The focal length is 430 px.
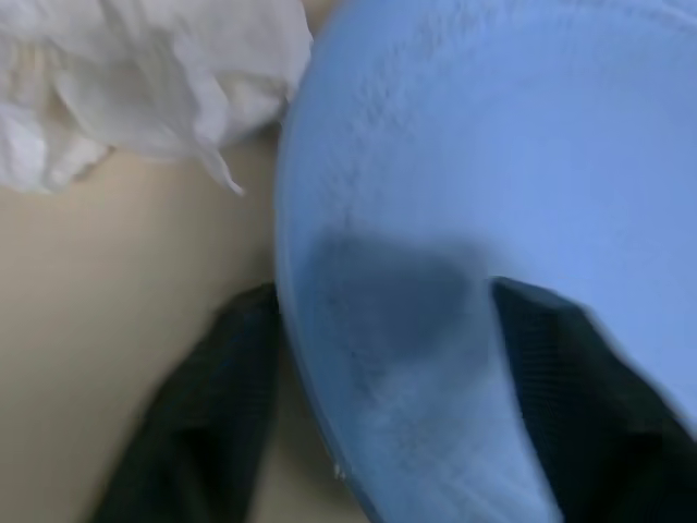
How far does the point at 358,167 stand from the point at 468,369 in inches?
2.31

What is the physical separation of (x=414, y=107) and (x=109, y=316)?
9.4 cm

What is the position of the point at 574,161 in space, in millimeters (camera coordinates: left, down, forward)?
(-71, -30, 131)

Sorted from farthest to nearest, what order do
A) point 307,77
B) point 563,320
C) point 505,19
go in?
point 505,19
point 307,77
point 563,320

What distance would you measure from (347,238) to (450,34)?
6.9cm

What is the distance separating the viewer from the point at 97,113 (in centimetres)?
9.5

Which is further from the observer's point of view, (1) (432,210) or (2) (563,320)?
(1) (432,210)

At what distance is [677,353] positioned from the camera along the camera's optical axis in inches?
4.85

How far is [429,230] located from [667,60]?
0.381ft

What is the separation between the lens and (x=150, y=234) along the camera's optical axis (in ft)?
0.344

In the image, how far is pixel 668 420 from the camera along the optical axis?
0.063 meters

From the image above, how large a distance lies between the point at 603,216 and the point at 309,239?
9.1cm

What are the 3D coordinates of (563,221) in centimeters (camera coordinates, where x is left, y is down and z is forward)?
(-6.4, -1.1, 12.4)

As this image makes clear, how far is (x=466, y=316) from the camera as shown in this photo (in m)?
0.112

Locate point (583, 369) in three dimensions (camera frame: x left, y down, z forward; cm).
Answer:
(-3.9, 1.8, 7.0)

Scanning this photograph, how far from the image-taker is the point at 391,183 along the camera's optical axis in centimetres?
11.3

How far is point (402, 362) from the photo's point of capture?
10.5cm

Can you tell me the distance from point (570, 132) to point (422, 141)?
52mm

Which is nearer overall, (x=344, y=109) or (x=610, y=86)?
(x=344, y=109)

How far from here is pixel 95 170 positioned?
0.105m

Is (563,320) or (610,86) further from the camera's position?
(610,86)

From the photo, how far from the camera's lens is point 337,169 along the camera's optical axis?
0.105 meters

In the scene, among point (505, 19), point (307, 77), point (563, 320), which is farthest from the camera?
point (505, 19)
